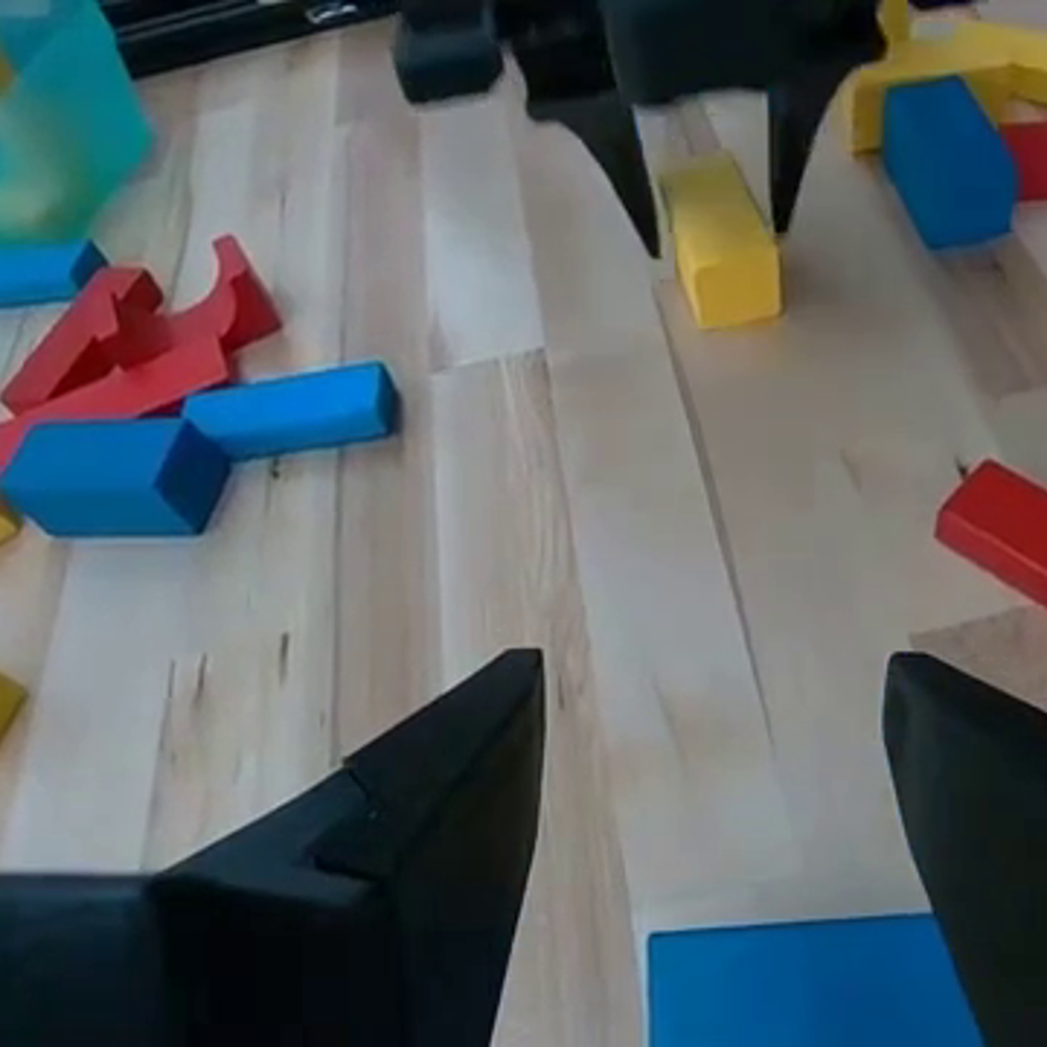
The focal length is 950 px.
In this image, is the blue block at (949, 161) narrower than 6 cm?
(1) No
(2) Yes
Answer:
(2)
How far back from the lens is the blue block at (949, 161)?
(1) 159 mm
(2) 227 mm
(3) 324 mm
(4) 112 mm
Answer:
(3)
